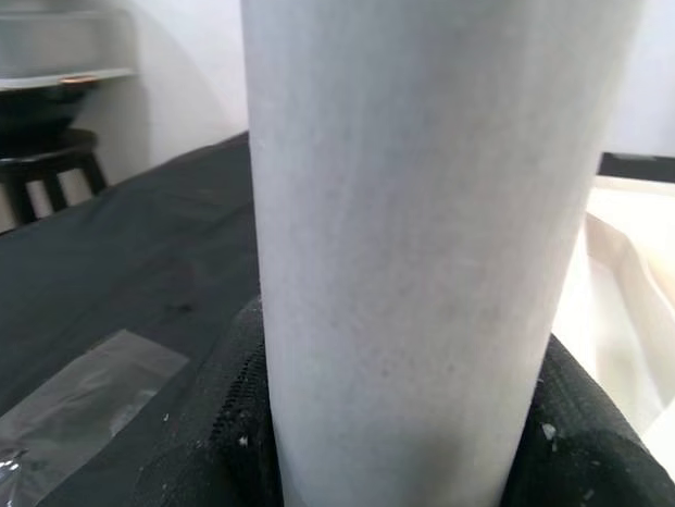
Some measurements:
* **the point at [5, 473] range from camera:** 18.3 cm
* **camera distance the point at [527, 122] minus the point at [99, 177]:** -81.2 cm
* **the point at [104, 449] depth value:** 19.5 cm
